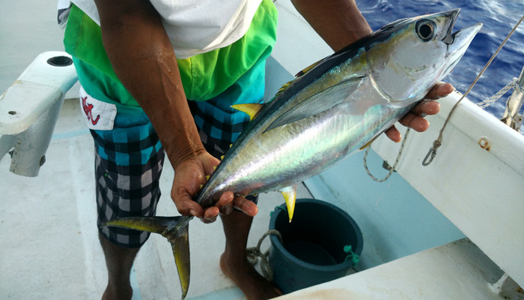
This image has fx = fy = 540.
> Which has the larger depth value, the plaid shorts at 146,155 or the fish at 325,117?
The plaid shorts.
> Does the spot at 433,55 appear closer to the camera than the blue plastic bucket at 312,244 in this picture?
Yes.
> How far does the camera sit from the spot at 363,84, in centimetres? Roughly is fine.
93cm.
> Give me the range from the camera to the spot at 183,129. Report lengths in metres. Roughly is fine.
1.00m.
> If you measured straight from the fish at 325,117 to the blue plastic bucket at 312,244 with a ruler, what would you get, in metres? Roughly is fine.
0.83m.
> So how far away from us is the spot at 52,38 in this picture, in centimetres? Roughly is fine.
205cm.
